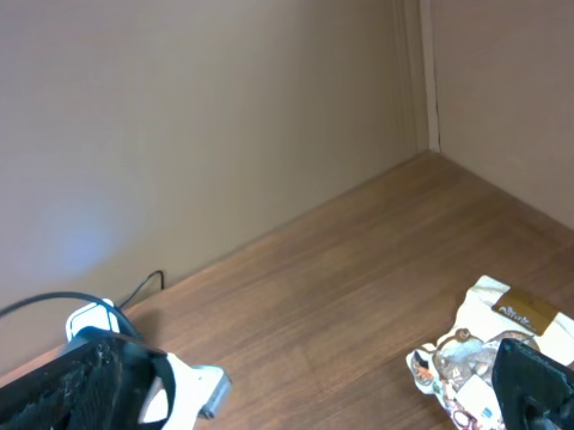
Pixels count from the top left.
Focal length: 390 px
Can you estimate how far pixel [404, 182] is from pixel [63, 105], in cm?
65.4 cm
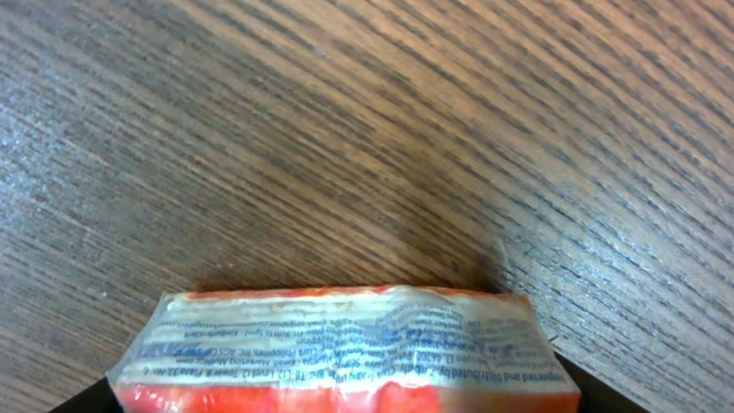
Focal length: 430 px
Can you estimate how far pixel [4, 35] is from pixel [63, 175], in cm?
2.6 cm
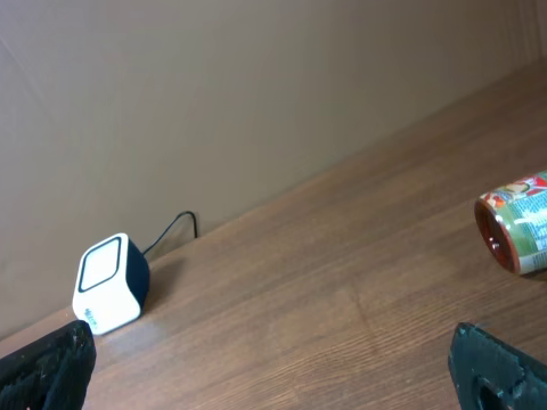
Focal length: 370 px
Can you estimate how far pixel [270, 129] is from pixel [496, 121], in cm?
32.3 cm
